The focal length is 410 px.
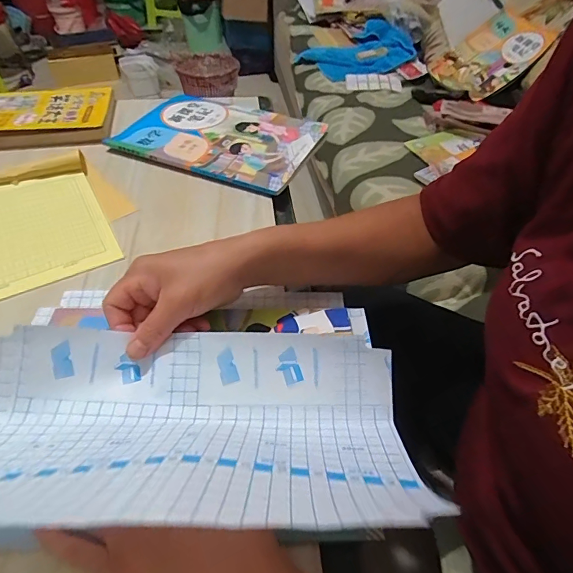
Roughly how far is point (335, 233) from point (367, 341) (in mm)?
99

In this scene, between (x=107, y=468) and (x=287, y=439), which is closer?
(x=107, y=468)

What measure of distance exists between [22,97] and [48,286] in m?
0.406

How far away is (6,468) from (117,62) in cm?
249.3

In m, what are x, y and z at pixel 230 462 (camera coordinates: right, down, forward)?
(-0.031, 0.097, 0.228)

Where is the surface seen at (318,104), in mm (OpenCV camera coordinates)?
(85, -481, 1095)

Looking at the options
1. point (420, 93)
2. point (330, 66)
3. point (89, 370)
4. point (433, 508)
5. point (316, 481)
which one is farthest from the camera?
point (330, 66)

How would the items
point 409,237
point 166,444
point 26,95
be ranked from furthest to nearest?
point 26,95 > point 409,237 > point 166,444

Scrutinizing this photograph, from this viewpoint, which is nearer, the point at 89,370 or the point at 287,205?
the point at 89,370

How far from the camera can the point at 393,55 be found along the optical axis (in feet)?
4.049

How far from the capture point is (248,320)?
14.42 inches

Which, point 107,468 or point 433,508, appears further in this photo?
point 107,468

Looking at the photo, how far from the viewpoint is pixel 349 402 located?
0.302 meters

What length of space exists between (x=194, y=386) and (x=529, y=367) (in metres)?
0.225

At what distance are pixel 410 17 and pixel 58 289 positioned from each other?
1.371 m

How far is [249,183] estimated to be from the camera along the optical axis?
0.505 m

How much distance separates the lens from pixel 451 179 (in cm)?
36.3

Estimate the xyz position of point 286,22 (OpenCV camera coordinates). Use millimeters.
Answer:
(1, -979, 1538)

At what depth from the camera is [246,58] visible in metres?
2.212

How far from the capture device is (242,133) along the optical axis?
0.588 m

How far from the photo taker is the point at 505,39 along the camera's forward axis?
3.544 feet

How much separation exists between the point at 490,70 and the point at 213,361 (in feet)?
3.742

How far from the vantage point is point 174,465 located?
21.7 centimetres
